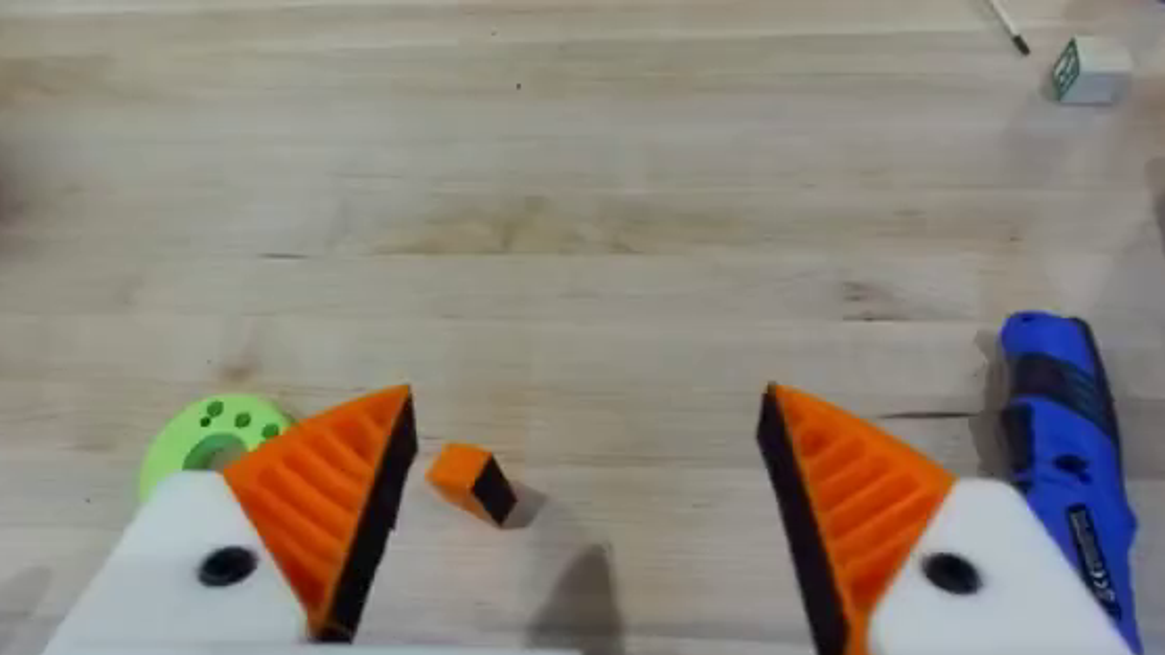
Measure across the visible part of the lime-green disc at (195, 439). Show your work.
True span ≈ 8.1 cm
Edge pixels: (140, 465), (273, 403)
Apparent span = √((273 - 140)² + (465 - 403)²) = 147 px
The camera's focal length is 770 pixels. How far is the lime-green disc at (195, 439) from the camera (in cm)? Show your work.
Depth = focal length · true span / apparent span = 770 · 8.1 / 147 = 42.4 cm
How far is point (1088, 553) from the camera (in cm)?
34.7
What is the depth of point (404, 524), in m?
0.424
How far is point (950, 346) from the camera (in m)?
0.440
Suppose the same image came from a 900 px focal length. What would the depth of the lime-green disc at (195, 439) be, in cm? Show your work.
Depth = focal length · true span / apparent span = 900 · 8.1 / 147 = 49.6 cm
